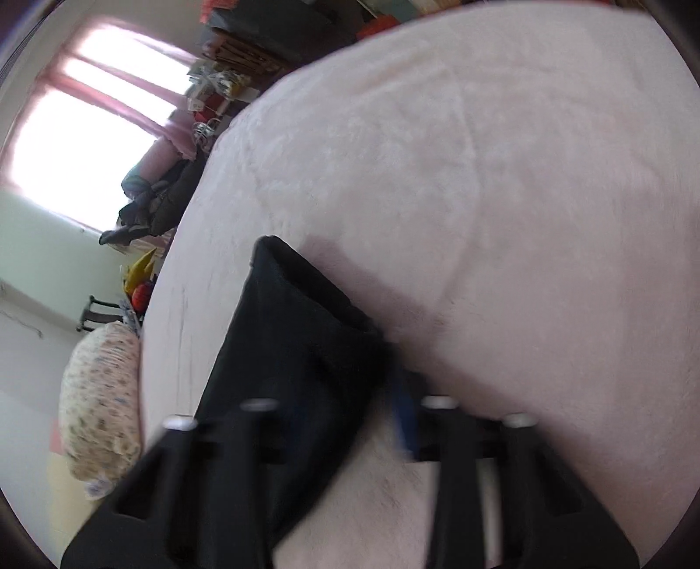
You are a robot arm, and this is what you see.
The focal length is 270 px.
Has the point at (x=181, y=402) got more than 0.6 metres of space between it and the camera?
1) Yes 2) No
2
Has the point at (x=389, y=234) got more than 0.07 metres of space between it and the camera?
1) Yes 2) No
1
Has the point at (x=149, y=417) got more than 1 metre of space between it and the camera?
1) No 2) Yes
1
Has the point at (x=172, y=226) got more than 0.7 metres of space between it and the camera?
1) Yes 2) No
1
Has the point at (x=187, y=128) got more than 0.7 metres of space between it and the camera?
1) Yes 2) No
1
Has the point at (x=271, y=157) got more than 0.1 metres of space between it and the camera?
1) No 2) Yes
2
